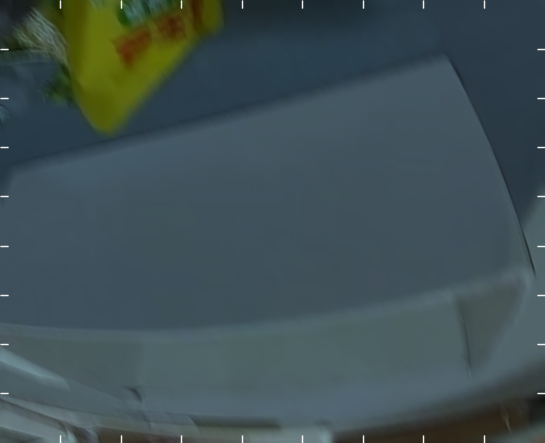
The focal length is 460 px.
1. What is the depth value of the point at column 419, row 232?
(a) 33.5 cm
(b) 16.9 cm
(b) 16.9 cm
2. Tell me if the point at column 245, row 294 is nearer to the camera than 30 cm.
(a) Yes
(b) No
(a) Yes
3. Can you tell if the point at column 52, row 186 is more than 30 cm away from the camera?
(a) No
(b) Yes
(a) No
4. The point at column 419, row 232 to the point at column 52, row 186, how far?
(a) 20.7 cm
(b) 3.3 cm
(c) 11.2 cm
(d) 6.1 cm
(a) 20.7 cm
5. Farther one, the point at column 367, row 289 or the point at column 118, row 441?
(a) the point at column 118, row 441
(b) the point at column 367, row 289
(a) the point at column 118, row 441
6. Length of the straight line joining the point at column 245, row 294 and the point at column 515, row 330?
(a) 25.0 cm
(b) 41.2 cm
(b) 41.2 cm
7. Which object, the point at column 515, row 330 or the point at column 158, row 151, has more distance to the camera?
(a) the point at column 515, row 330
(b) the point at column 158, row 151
(a) the point at column 515, row 330
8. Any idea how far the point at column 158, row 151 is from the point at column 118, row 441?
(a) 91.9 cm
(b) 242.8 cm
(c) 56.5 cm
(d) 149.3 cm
(c) 56.5 cm
